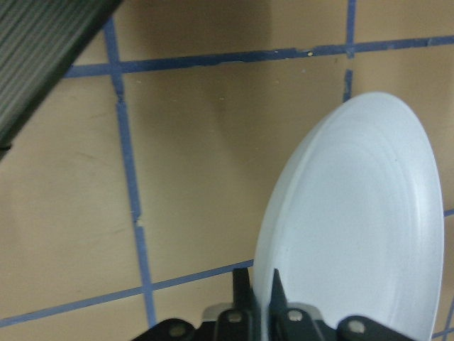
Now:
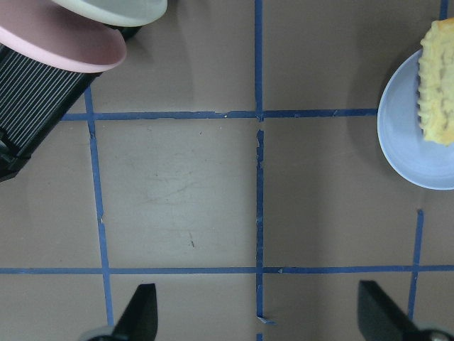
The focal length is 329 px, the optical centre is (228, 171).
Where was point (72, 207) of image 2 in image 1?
[94, 213]
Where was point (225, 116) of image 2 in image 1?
[308, 54]
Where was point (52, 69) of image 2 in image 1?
out of view
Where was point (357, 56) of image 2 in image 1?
out of view
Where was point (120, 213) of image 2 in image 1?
[169, 208]
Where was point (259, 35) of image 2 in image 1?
out of view
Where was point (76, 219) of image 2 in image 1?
[103, 229]
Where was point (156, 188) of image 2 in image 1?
[218, 166]
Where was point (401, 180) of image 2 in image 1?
out of view
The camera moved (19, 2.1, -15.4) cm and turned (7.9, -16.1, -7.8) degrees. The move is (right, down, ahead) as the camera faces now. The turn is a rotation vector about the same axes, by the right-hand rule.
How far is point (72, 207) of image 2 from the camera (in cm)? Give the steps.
In image 1: (94, 213)
Lens distortion: small
Without the rotation = (94, 213) rotated by (-7.9, 16.1, 7.8) degrees = (184, 244)
Disparity in x = 184 - 72 = 112 px
Pixels from centre = 184 - 228 = -44 px
Depth = (focal length · move right - pixels from centre · move ahead) / disparity = (329 · 19 - (-44) · (-15.4)) / 112 = (6251 - 677.6) / 112 = 5573.4 / 112 = 49.8 cm
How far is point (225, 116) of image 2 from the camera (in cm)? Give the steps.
In image 1: (308, 54)
Lens distortion: small
Without the rotation = (308, 54) rotated by (-7.9, 16.1, 7.8) degrees = (425, 111)
Disparity in x = 425 - 225 = 200 px
Pixels from centre = 425 - 228 = 197 px
Depth = (focal length · move right - pixels from centre · move ahead) / disparity = (329 · 19 - 197 · (-15.4)) / 200 = (6251 - (-3033.8)) / 200 = 9284.8 / 200 = 46.4 cm
